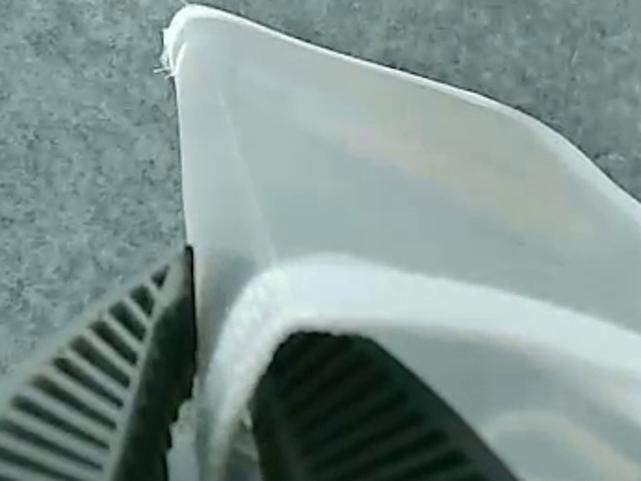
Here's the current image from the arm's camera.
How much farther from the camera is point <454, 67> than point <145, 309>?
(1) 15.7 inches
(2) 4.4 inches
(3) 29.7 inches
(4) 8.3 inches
4
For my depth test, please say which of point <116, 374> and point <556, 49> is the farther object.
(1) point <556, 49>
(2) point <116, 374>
1
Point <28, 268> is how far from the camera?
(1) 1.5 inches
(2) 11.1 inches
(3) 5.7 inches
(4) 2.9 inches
2
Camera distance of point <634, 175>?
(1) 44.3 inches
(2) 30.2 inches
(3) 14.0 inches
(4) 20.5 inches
3
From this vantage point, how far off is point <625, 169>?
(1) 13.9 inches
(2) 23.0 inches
1
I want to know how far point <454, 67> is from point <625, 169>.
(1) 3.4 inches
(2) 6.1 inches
1
